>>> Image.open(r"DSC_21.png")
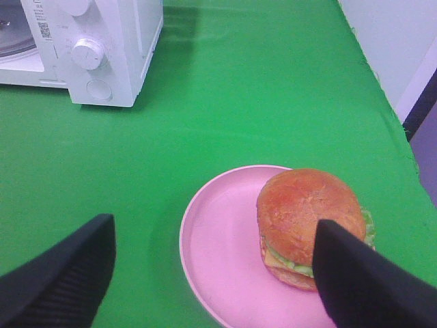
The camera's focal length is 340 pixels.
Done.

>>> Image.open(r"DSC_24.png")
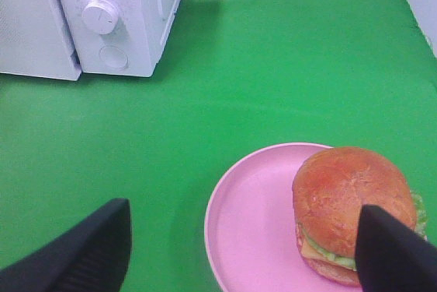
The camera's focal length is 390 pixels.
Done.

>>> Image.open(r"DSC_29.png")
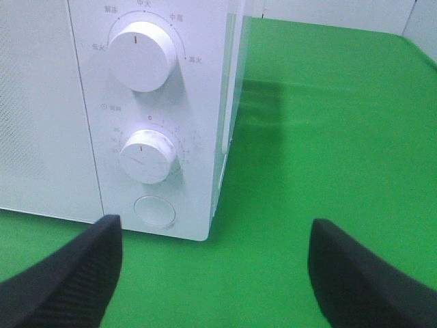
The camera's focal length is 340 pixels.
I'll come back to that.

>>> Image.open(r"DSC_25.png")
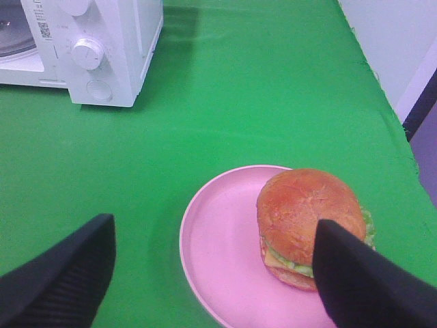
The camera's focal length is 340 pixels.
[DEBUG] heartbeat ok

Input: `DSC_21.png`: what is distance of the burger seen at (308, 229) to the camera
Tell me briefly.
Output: Roughly 304 millimeters from the viewpoint.
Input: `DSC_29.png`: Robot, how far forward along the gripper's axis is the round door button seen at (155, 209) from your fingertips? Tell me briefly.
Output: 149 millimeters from the fingertips.
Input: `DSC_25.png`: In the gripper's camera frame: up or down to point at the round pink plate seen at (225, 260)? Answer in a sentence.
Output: The gripper should go down.
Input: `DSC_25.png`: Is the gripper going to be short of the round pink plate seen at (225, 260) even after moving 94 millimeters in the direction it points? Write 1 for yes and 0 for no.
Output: 1
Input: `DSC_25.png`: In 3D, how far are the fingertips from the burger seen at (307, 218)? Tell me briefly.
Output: 206 millimeters from the fingertips.
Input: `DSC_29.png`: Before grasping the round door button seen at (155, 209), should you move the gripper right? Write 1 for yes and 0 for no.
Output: 0
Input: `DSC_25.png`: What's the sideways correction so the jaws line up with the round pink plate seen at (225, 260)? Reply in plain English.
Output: For the round pink plate seen at (225, 260): 12 millimeters to the right.
